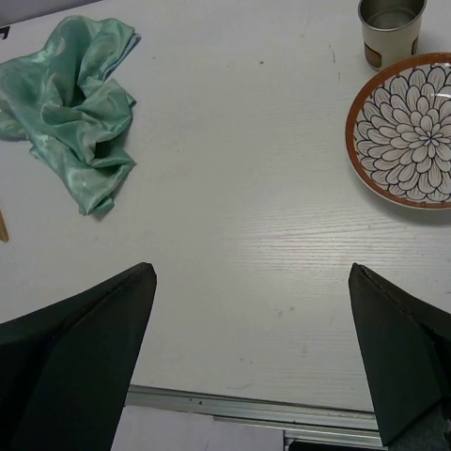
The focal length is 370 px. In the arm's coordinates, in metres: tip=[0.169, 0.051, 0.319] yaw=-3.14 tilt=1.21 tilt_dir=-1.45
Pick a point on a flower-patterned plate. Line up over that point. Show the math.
Flower-patterned plate: pixel (441, 126)
Going straight down, the gripper lands at: (342, 321)
Error right in the image ≈ 0.134 m
Error up in the image ≈ 0.233 m
Image right, in the arm's axes = (cos(yaw), sin(yaw)) = (cos(-3.14), sin(-3.14)) = (-1.000, -0.002)
Image up, in the arm's axes = (-sin(yaw), cos(yaw)) = (0.002, -1.000)
Move = error right × image right + error up × image up = 0.134 × (-1.000, -0.002) + 0.233 × (0.002, -1.000) = (-0.134, -0.233) m
Goal = tip + move = (0.169, 0.051) + (-0.134, -0.233) = (0.035, -0.182) m
Length of the move = √((-0.134)² + (-0.233)²) = 0.269 m
Lined up already (within 0.02 m)? 0.269 ≥ 0.02, so no
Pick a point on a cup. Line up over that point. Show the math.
Cup: pixel (391, 21)
Going straight down, the gripper lands at: (342, 321)
Error right in the image ≈ 0.088 m
Error up in the image ≈ 0.362 m
Image right, in the arm's axes = (cos(yaw), sin(yaw)) = (cos(-3.14), sin(-3.14)) = (-1.000, -0.002)
Image up, in the arm's axes = (-sin(yaw), cos(yaw)) = (0.002, -1.000)
Move = error right × image right + error up × image up = 0.088 × (-1.000, -0.002) + 0.362 × (0.002, -1.000) = (-0.087, -0.362) m
Goal = tip + move = (0.169, 0.051) + (-0.087, -0.362) = (0.082, -0.311) m
Length of the move = √((-0.087)² + (-0.362)²) = 0.372 m
Lined up already (within 0.02 m)? 0.372 ≥ 0.02, so no
